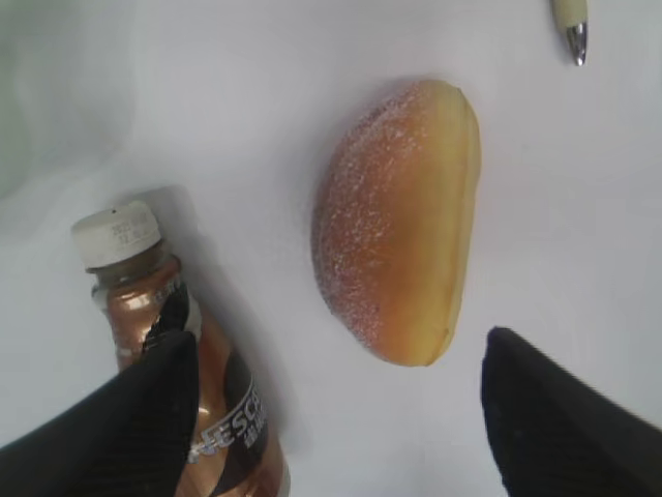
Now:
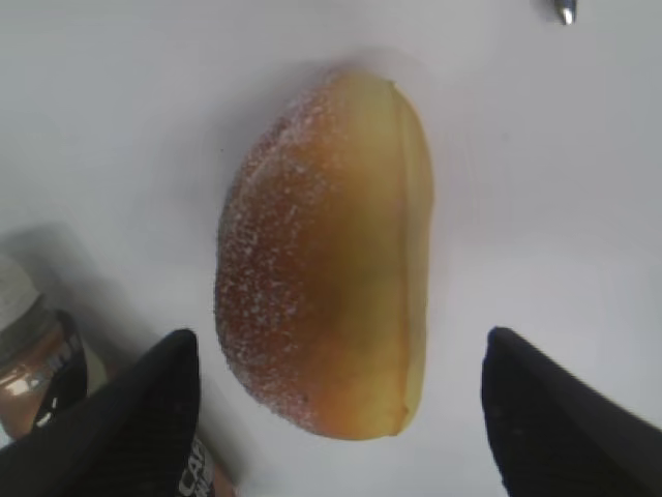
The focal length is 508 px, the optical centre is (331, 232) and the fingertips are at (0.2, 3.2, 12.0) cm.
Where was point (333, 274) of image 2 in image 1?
[414, 208]
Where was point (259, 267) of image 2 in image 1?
[361, 200]
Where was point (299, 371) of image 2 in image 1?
[377, 283]
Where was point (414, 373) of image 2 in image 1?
[456, 302]
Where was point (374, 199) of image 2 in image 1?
[446, 160]
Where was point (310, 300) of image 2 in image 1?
[394, 227]
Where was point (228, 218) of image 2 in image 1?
[339, 168]
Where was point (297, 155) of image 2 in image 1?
[396, 125]
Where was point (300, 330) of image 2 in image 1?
[383, 250]
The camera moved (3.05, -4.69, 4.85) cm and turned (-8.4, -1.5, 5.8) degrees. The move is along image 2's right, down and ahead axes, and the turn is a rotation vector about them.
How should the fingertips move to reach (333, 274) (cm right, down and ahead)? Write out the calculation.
In image 1: (414, 208)
Lens distortion: small
Corrected for the turn = (414, 208) rotated by (8.4, 1.5, -5.8) degrees = (423, 123)
Shift in y = 123 - 274 = -151 px
Pixels from centre = 123 - 232 = -109 px
Depth = (focal length · move down - pixels from centre · move ahead) / shift = (508 · (-4.69) - (-109) · 4.85) / (-151) = (-2382.52 - (-528.65)) / (-151) = -1853.87 / (-151) = 12.3 cm
Right of the camera = (x - centre x) · depth / focal length = (333 - 331) · 12.3 / 508 = 0.0 cm
Down from the camera = (y - centre y) · depth / focal length = (274 - 232) · 12.3 / 508 = 1.0 cm
Offset = (right, down, depth) - fingertips = (0.0, 1.0, 12.3) - (0.2, 3.2, 12.0) = (-0.2, -2.2, 0.3) cm
Would the fingertips close on that exact spot? no
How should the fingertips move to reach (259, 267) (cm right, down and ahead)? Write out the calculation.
In image 1: (361, 200)
Lens distortion: small
Corrected for the turn = (361, 200) rotated by (8.4, 1.5, -5.8) degrees = (368, 120)
Shift in y = 120 - 267 = -147 px
Pixels from centre = 120 - 232 = -112 px
Depth = (focal length · move down - pixels from centre · move ahead) / shift = (508 · (-4.69) - (-112) · 4.85) / (-147) = (-2382.52 - (-543.2)) / (-147) = -1839.32 / (-147) = 12.5 cm
Right of the camera = (x - centre x) · depth / focal length = (259 - 331) · 12.5 / 508 = -1.8 cm
Down from the camera = (y - centre y) · depth / focal length = (267 - 232) · 12.5 / 508 = 0.9 cm
Offset = (right, down, depth) - fingertips = (-1.8, 0.9, 12.5) - (0.2, 3.2, 12.0) = (-2.0, -2.3, 0.5) cm
Would the fingertips close on that exact spot? no
